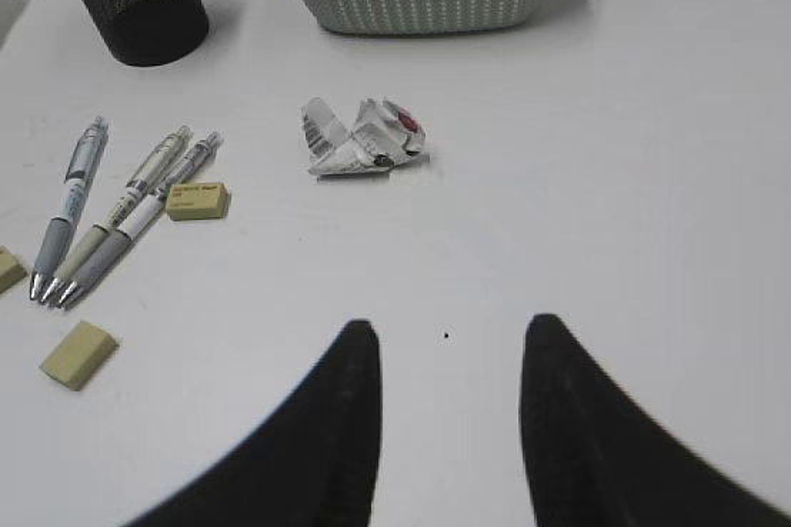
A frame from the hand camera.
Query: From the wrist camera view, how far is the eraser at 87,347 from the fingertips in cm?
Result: 30.8 centimetres.
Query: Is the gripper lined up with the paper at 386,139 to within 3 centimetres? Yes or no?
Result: No.
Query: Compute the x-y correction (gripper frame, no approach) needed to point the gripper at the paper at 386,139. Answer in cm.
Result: 3.6 centimetres to the left, 5.7 centimetres down.
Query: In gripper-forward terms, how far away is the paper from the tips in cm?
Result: 32.2 centimetres.
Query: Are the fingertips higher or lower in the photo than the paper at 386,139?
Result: Lower.
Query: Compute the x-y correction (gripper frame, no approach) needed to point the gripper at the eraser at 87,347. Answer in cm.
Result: 18.4 centimetres to the left, 13.2 centimetres down.
